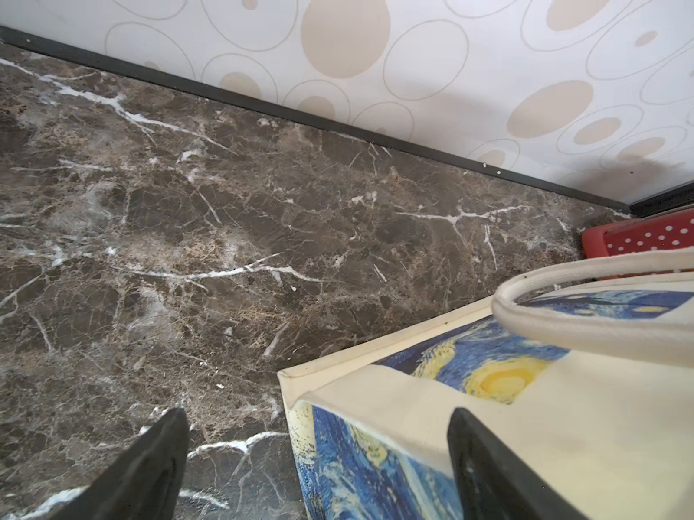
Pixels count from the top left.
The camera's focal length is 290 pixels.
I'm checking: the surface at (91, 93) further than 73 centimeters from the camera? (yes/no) no
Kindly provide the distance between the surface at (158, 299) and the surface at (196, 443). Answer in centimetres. 13.3
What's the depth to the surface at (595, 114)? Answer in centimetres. 48.6
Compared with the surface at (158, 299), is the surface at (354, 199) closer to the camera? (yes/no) no
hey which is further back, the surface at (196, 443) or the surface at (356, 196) surface at (356, 196)
